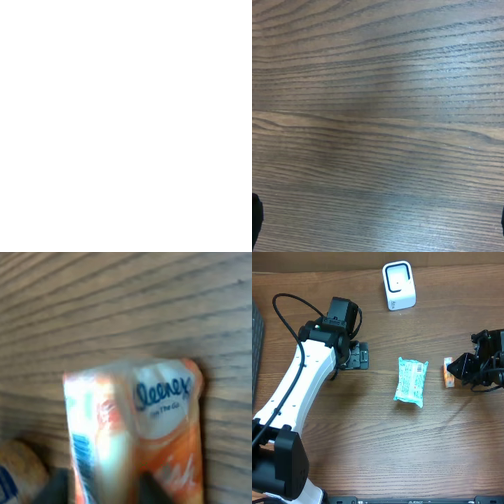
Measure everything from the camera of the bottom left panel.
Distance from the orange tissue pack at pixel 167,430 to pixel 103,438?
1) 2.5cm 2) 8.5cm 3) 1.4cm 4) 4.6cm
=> 1
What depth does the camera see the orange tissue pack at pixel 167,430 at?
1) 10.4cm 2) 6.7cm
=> 1
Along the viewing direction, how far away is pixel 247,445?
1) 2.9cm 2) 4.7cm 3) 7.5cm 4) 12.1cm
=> 4
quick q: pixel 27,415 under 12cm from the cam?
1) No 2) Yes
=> 1
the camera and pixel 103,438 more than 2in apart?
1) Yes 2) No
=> 1
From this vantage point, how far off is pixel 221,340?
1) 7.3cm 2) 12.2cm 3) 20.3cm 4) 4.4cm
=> 2
